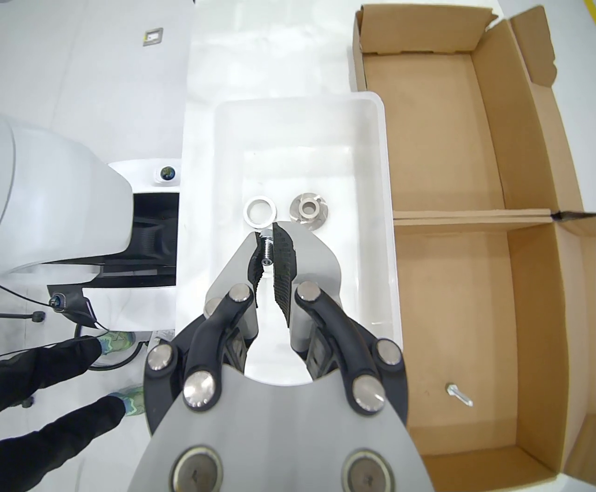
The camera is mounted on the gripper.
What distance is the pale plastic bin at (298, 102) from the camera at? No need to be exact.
Close to 27 cm.
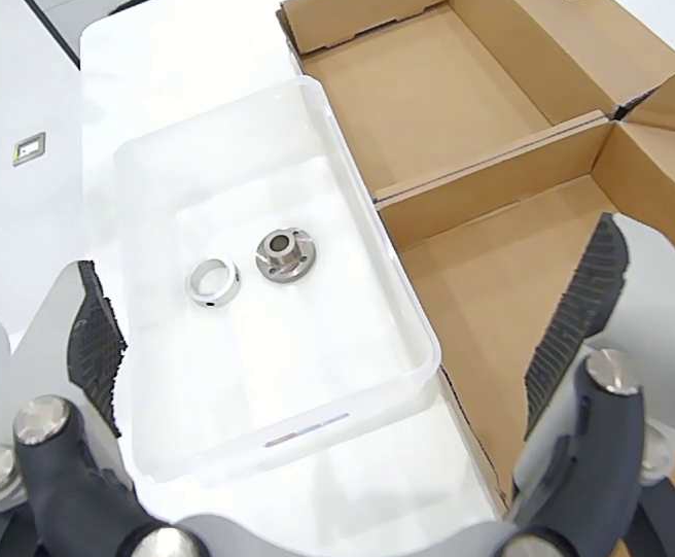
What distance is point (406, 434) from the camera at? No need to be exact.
Close to 38 cm.
